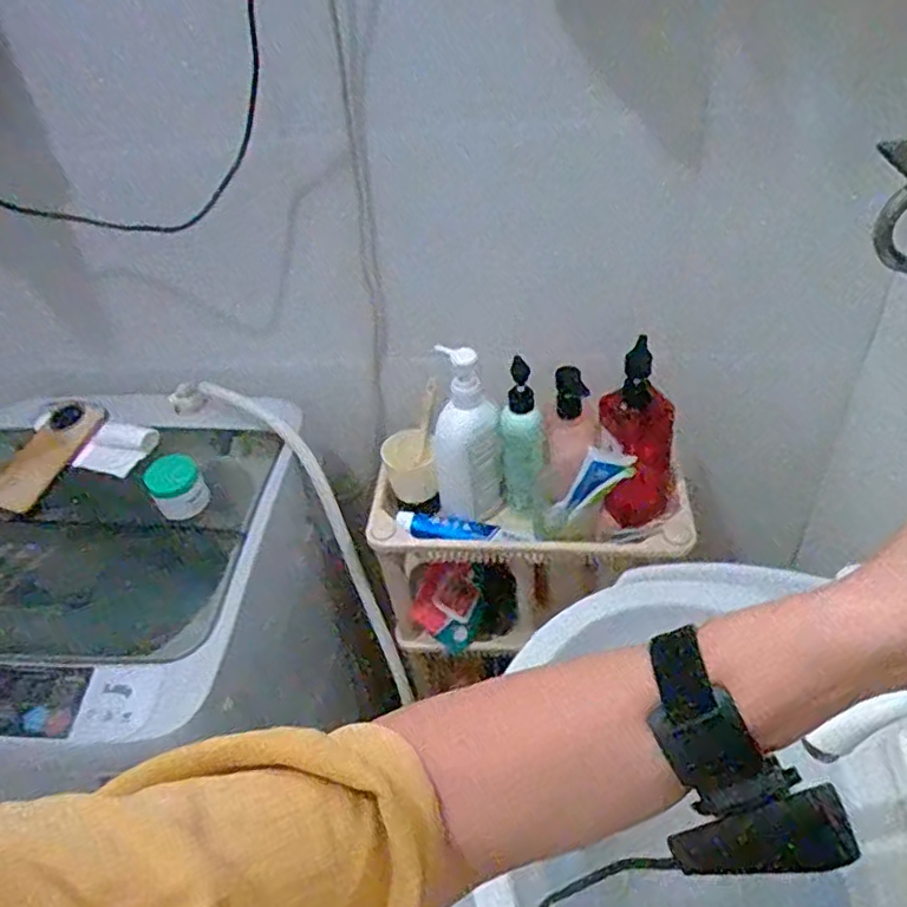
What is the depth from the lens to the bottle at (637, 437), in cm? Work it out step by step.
Edge pixels: (638, 336), (648, 524)
True size across the view ≈ 22.3 cm
Apparent size = sqrt((648 - 638)^2 + (524 - 336)^2) = 188 px
Focal length ≈ 710 px
Distance from the camera = focal length * true size / apparent size = 710 * 22.3 / 188 = 84.2 cm
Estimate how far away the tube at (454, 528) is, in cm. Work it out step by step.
Edge pixels: (397, 523), (497, 535)
True size across the view ≈ 13.1 cm
Apparent size = sqrt((497 - 397)^2 + (535 - 523)^2) = 101 px
Distance from the camera = focal length * true size / apparent size = 710 * 13.1 / 101 = 92.1 cm
